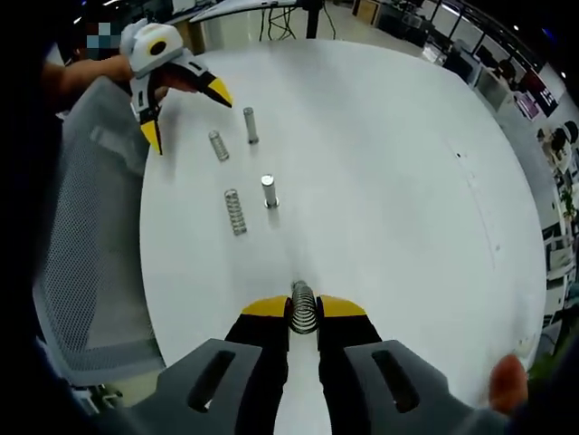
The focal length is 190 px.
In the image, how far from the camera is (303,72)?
0.322 meters

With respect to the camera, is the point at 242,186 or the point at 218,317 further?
the point at 242,186

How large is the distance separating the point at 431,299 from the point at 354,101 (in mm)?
347

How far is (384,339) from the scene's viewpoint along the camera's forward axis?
6.90 inches

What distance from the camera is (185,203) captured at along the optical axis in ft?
0.708

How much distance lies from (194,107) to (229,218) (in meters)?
0.236

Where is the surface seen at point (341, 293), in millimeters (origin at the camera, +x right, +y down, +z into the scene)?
(49, 84, 193)

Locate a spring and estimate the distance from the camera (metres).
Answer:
(304, 307), 0.114 metres

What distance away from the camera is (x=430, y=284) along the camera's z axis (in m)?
0.199

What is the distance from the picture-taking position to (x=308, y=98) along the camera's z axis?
11.40 inches

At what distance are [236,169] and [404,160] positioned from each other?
0.818 feet

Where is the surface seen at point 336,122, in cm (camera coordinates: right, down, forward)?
(6.2, -14.5, 27.2)

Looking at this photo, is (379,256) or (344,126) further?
(344,126)

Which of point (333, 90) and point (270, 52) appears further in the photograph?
point (270, 52)

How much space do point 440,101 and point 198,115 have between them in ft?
1.943

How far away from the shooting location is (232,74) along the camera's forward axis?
312 millimetres

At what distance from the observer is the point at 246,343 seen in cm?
6.0

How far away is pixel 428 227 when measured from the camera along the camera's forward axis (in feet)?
0.738
